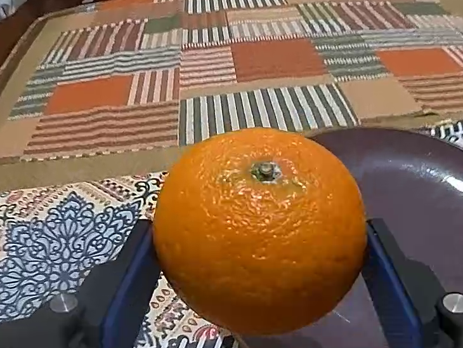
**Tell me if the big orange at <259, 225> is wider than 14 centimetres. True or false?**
False.

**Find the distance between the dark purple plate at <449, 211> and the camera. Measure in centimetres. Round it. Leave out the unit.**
23

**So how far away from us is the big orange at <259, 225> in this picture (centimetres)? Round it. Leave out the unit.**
9

